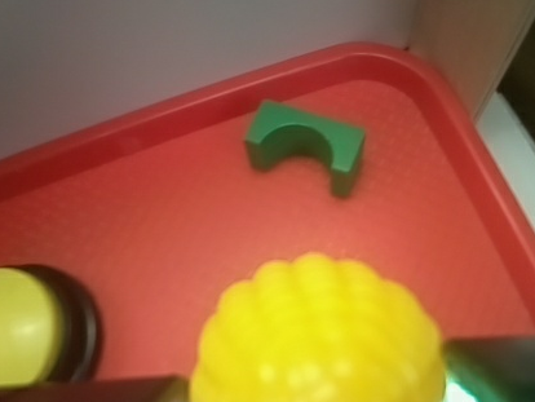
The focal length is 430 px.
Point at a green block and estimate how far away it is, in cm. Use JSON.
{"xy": [284, 131], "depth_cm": 23.2}
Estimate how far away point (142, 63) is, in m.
0.227
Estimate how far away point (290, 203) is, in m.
0.244
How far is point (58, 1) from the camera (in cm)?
18.2
